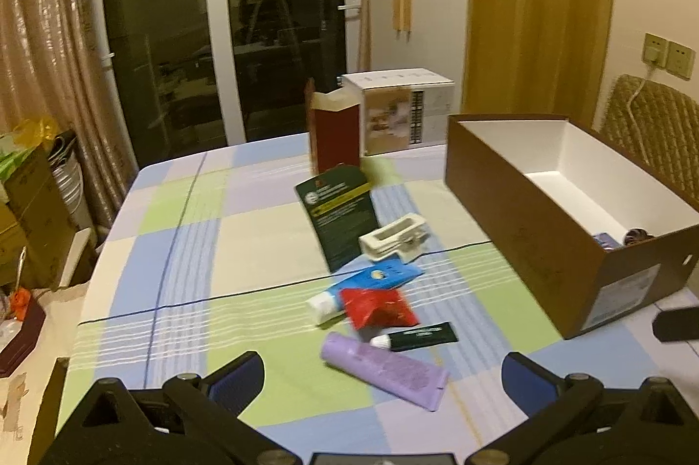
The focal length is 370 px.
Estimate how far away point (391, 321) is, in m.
0.35
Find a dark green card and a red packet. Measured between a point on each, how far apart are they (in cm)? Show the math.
Dark green card: at (335, 199), depth ~ 40.8 cm
Red packet: at (368, 306), depth ~ 33.9 cm
Offset in the image plane ~ 12.1 cm
Depth offset = 40.8 - 33.9 = 6.9 cm
Straight-line distance = sqrt(offset in the image plane**2 + depth offset**2) = sqrt(12.1**2 + 6.9**2) = 13.9 cm
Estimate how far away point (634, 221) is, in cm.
46.1
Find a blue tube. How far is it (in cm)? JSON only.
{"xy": [387, 274], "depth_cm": 40.4}
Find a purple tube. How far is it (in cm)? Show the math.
Location: (417, 382)
Edge pixels: (323, 344), (444, 392)
Size in pixels = sqrt((444 - 323)**2 + (392 - 344)**2) = 130 px
Physical size ~ 11.2 cm
Distance from the camera = focal length * physical size / size in pixels = 370 * 11.2 / 130 = 31.9 cm
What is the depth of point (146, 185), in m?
0.59
